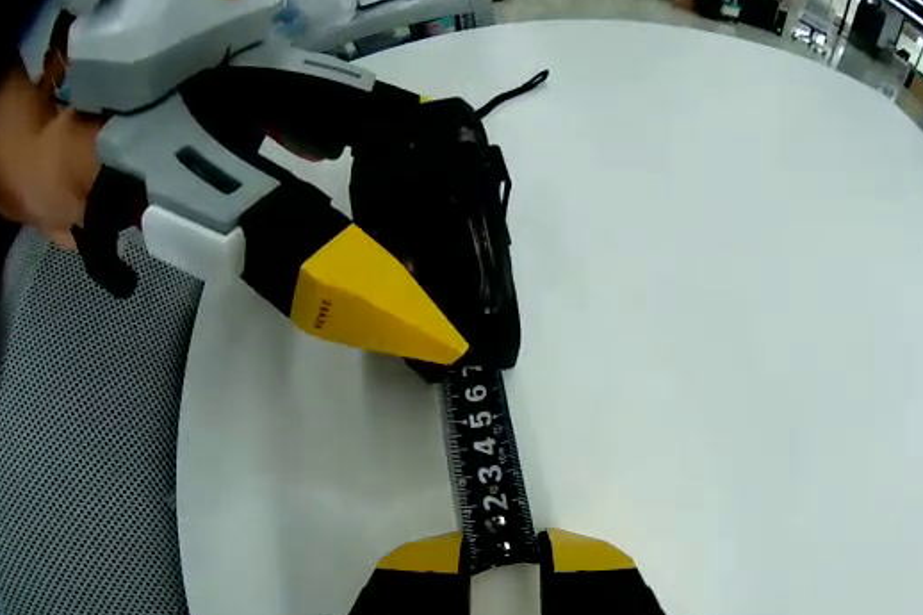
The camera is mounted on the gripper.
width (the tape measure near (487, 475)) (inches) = 0.9
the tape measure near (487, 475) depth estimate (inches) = 4.7
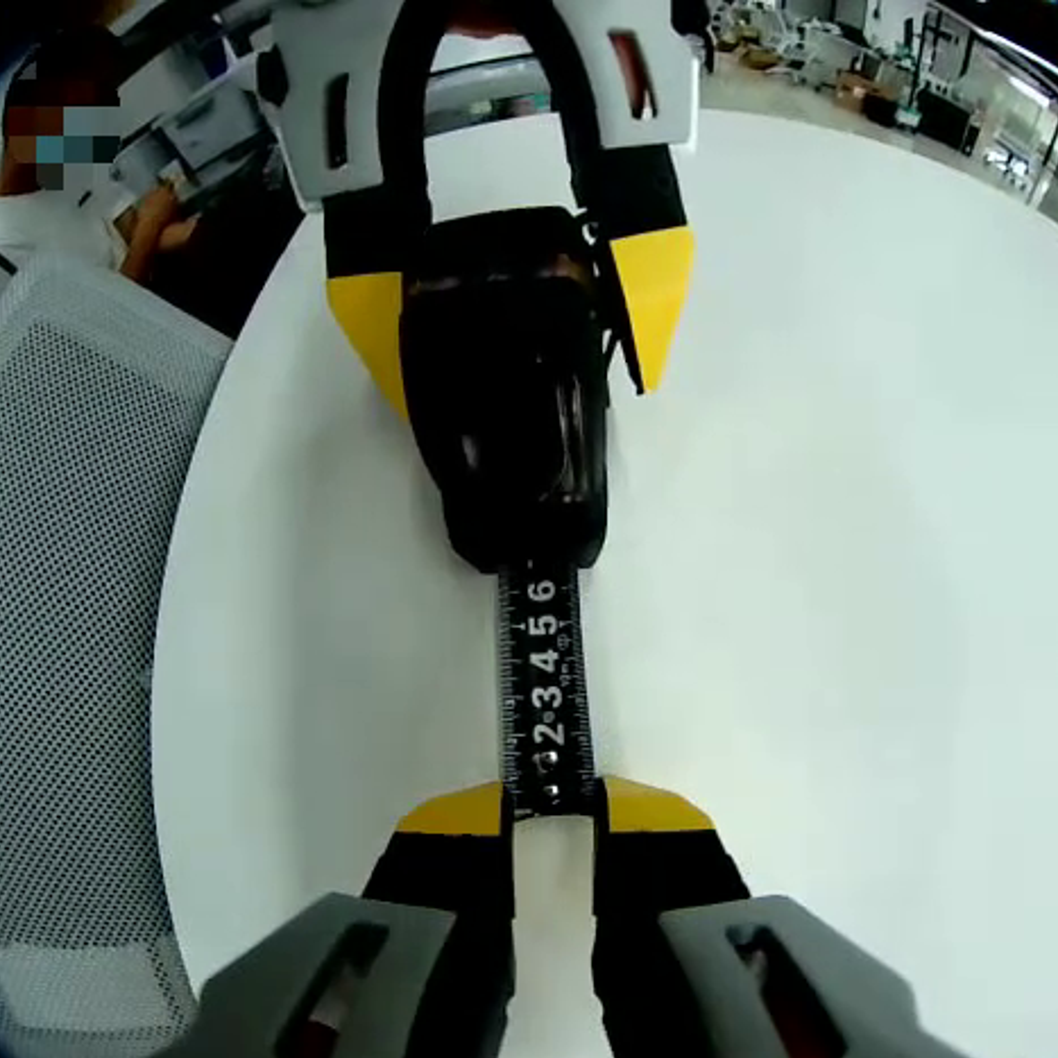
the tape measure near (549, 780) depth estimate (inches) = 4.6
